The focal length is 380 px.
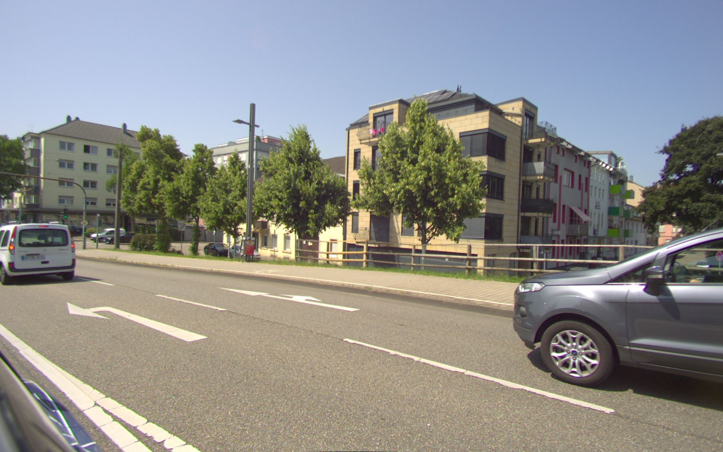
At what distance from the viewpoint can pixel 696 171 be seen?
33102mm

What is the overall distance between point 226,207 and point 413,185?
15239mm

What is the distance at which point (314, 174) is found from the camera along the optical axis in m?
19.9

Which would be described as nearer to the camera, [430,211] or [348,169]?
[430,211]

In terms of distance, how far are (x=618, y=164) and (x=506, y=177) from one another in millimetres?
41223

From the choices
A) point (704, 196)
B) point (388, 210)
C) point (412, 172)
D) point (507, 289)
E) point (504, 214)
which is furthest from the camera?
point (704, 196)

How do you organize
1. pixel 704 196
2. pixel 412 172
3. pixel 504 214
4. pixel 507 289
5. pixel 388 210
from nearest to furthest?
pixel 507 289
pixel 412 172
pixel 388 210
pixel 504 214
pixel 704 196

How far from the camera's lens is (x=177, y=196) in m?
29.6

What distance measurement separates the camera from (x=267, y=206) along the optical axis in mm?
20200

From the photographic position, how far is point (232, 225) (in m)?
25.7

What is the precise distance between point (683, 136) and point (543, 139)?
15731 mm

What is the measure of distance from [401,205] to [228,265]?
8.62 m

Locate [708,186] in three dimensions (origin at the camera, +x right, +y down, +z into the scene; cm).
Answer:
(2835, -296, 3018)

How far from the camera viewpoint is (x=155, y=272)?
15.6 m

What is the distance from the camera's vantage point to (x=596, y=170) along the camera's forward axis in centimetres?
4439

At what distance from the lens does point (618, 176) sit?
52.5 meters

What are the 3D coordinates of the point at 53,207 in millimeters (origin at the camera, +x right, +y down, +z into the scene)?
(-47828, -2669, 59445)

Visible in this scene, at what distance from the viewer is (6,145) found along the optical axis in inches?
2110

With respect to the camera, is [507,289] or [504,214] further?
[504,214]

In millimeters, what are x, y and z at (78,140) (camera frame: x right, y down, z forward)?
(-45486, -13489, 61636)

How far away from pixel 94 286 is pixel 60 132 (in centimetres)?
6628

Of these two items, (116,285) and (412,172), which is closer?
(116,285)

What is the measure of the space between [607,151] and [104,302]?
2257 inches
